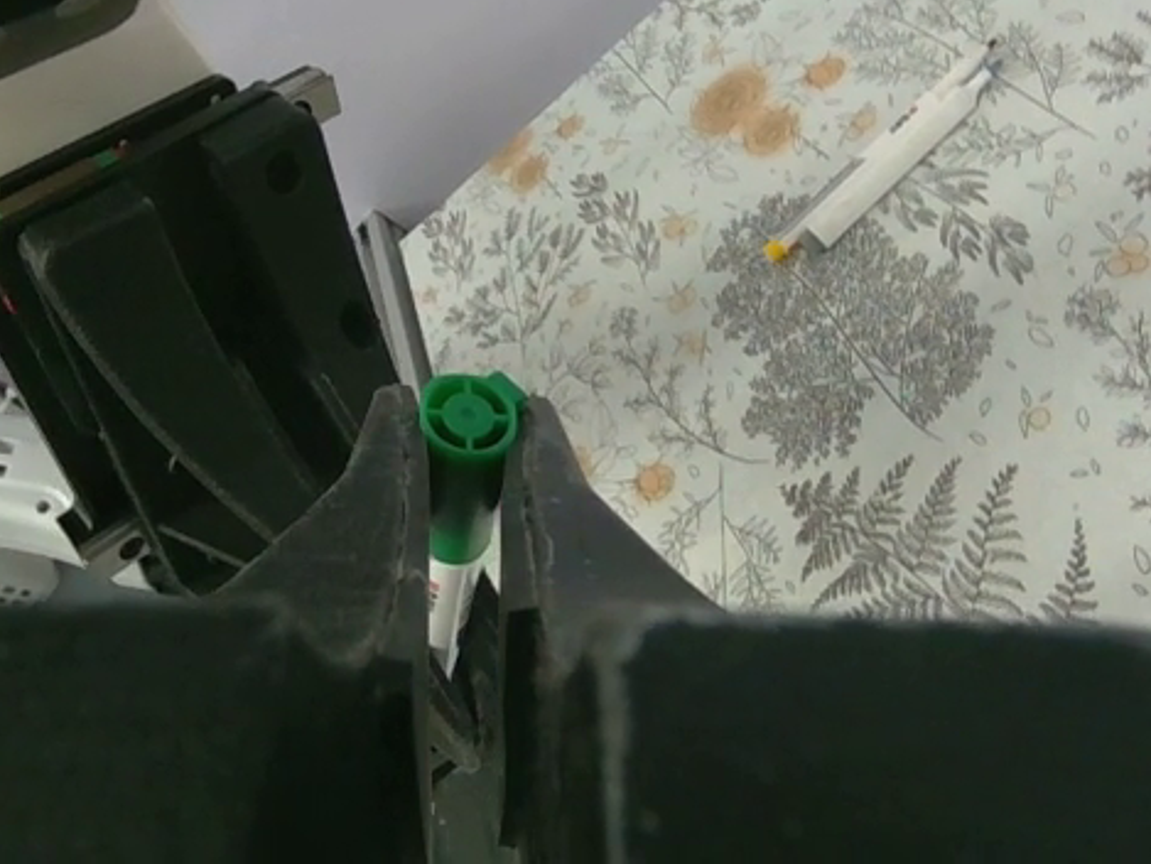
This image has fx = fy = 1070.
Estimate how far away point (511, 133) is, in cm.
75.0
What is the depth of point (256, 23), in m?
0.660
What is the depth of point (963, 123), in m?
0.454
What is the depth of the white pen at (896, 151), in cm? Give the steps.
Real size ≈ 12.2 cm
Endpoints: (780, 261), (991, 62)
Size in the image = √((991 − 780)² + (261 − 62)²) = 290 px
Depth = focal length × real size / size in the image = 1070 × 12.2 / 290 = 45.0 cm
